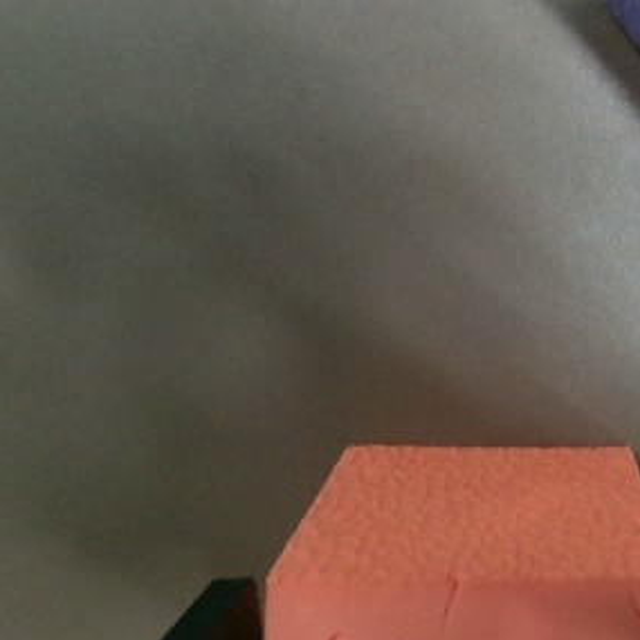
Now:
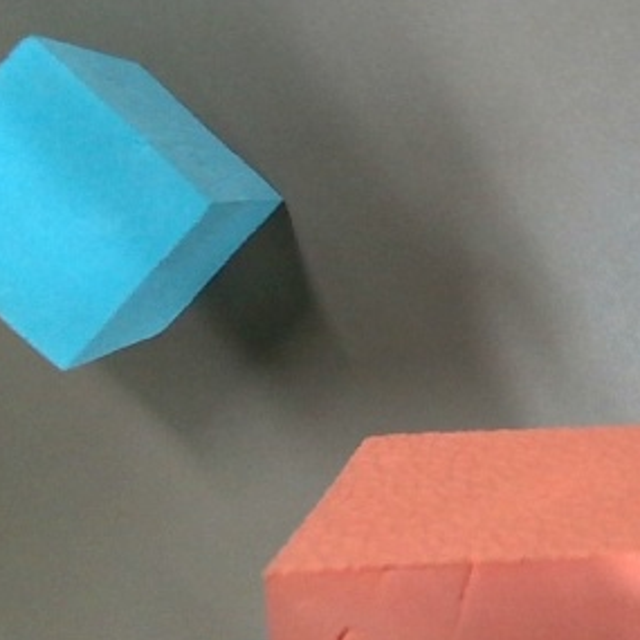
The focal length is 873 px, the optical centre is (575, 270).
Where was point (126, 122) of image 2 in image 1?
out of view
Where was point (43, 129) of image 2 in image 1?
out of view
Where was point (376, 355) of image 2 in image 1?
out of view
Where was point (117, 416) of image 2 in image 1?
out of view
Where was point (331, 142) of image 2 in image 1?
out of view
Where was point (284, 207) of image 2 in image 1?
out of view
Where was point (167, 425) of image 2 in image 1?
out of view
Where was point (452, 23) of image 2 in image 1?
out of view
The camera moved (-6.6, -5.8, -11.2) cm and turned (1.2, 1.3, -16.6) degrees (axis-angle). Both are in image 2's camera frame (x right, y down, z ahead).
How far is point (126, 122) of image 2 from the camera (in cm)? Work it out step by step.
Match in image 1: out of view, so can't triangulate
Estimated depth ~ 21.4 cm
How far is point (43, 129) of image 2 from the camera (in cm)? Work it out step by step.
Match in image 1: out of view, so can't triangulate
Estimated depth ~ 21.2 cm
